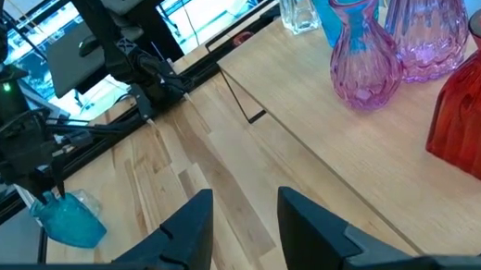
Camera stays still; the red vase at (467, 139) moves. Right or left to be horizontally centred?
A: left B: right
A: left

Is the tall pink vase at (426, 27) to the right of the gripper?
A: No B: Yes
B: Yes

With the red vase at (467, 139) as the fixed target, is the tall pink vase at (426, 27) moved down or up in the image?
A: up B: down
B: down

